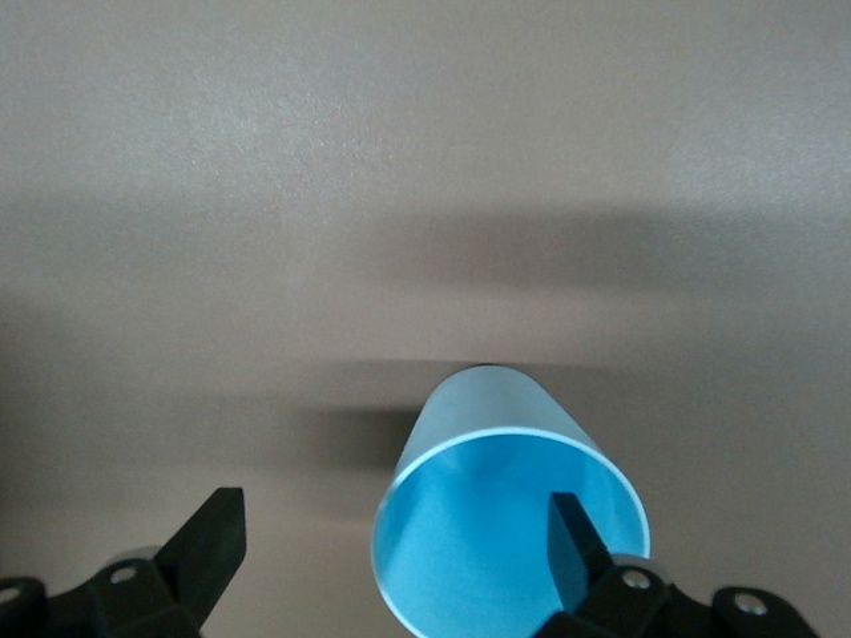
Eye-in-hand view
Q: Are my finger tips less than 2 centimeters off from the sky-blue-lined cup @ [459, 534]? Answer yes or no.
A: No
